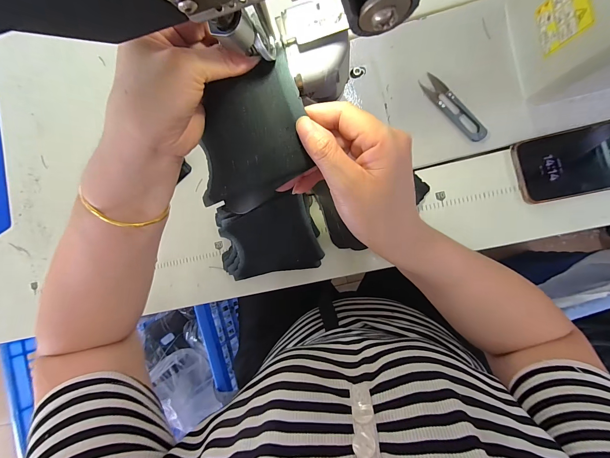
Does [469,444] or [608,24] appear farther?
[608,24]

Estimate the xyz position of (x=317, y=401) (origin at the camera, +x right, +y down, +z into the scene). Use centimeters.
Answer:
(0.9, 13.2, 21.9)

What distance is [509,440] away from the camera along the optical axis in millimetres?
180

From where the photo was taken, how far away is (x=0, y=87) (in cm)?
46.3

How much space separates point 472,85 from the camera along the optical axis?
13.77 inches

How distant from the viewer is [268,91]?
20.4cm

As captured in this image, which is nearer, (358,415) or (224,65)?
(224,65)

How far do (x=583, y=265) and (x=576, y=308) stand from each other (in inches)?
4.44

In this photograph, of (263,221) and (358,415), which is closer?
(358,415)

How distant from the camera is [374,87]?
36.3 cm

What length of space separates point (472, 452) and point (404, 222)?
5.68 inches

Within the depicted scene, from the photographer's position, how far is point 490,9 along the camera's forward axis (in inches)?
13.37

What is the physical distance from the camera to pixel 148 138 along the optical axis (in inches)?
6.93

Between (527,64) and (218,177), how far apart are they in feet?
1.195

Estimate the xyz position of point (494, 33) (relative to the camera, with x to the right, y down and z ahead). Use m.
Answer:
(0.227, -0.234, 0.344)

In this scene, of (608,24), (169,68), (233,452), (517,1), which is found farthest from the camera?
(517,1)

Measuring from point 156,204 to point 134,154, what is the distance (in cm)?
5.0

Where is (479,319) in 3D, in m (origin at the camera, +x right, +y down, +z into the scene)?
(0.160, 0.084, 0.264)

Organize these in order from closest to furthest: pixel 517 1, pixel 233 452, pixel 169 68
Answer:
1. pixel 169 68
2. pixel 233 452
3. pixel 517 1

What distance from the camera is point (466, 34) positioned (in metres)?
0.346

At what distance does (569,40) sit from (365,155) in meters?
0.255

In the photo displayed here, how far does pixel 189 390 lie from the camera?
73.7 centimetres

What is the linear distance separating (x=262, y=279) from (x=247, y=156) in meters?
0.226
